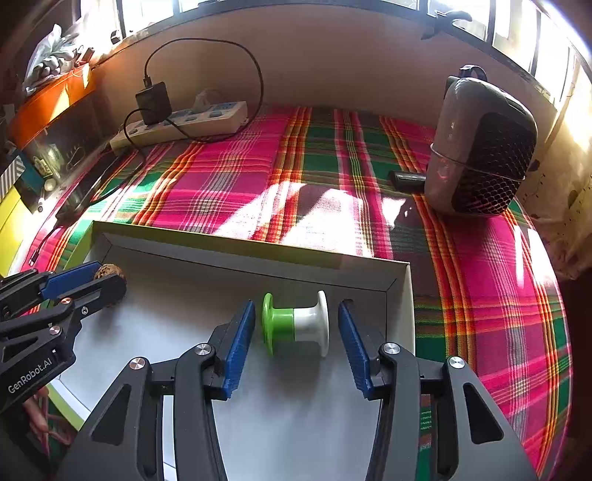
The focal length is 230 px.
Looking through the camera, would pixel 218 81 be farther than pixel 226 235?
Yes

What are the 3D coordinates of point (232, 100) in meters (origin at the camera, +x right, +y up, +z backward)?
(-0.112, 0.266, -0.338)

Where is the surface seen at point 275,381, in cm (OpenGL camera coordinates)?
(-1.0, -7.3, -10.9)

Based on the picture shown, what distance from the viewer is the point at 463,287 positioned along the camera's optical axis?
0.140 meters

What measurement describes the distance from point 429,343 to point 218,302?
13.9 centimetres

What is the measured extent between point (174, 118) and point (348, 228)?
0.314 metres

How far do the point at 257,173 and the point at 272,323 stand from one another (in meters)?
0.160

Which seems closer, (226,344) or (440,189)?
(226,344)

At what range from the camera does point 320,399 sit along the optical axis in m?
0.103

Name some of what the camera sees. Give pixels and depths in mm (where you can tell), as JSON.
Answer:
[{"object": "grey speaker", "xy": [481, 159]}, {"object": "green-and-white spool", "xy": [296, 323], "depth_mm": 104}]

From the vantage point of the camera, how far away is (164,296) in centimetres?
13.8

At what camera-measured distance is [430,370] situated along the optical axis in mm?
65

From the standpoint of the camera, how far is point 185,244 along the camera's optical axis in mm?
136

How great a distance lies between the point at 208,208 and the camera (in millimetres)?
186

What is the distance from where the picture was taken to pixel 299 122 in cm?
29.4

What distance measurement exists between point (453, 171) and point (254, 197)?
170 millimetres

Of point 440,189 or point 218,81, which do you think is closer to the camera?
point 440,189

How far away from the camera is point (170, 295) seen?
138mm
